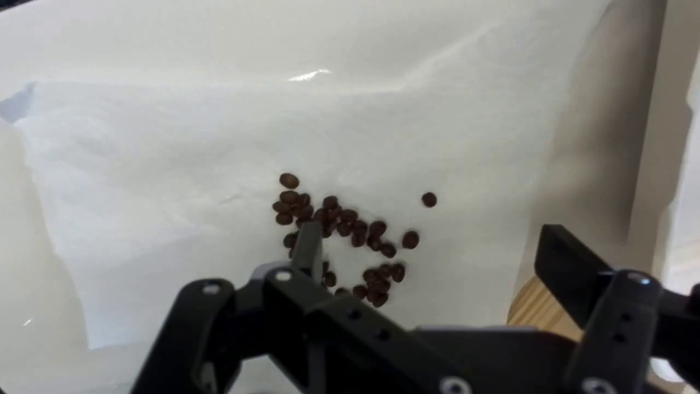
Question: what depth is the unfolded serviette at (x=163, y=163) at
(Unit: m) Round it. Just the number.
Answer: 0.22

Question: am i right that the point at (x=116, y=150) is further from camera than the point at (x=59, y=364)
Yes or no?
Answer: No

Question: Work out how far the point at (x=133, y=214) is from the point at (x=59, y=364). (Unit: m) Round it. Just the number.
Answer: 0.15

